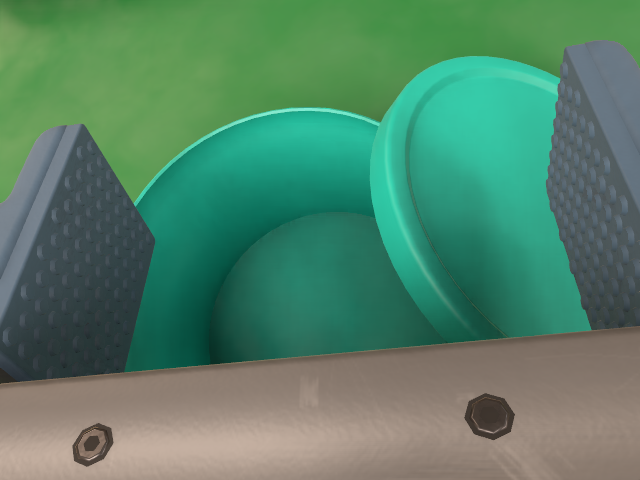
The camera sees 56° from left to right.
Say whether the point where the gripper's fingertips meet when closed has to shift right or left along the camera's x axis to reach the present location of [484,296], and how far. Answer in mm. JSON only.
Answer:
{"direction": "right", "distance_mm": 35}

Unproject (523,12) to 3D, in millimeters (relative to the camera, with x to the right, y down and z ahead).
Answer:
(76, -86, 228)

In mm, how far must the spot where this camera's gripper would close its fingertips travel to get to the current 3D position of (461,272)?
39

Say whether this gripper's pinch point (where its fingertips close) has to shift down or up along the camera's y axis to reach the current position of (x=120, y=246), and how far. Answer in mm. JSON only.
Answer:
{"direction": "down", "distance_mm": 19}

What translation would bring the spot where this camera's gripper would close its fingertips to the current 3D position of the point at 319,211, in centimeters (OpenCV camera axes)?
(-0.2, 0.8, 8.4)

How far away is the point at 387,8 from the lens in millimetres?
244

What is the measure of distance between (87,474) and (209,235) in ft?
0.448

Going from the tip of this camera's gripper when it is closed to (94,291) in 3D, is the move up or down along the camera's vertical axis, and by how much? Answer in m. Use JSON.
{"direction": "down", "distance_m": 0.028}

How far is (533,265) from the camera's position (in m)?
0.144

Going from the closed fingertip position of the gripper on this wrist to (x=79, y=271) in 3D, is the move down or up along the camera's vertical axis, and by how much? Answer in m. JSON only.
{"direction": "down", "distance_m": 0.024}

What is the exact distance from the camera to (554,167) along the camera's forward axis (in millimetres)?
126

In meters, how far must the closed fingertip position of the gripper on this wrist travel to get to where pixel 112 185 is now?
0.047

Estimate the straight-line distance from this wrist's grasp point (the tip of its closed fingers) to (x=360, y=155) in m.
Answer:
0.050

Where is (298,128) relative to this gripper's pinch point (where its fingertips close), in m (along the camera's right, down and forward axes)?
(-0.008, -0.015, 0.045)

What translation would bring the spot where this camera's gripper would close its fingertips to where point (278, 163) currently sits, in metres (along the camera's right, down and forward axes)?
(-0.014, -0.006, 0.059)

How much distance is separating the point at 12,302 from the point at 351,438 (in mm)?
62

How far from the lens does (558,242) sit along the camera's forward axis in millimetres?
151

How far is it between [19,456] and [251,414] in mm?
27

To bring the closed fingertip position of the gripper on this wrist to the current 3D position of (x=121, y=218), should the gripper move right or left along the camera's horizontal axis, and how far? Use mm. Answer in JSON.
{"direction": "left", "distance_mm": 45}

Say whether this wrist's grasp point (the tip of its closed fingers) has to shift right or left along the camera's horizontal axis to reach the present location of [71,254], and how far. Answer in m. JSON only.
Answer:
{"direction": "left", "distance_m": 0.047}
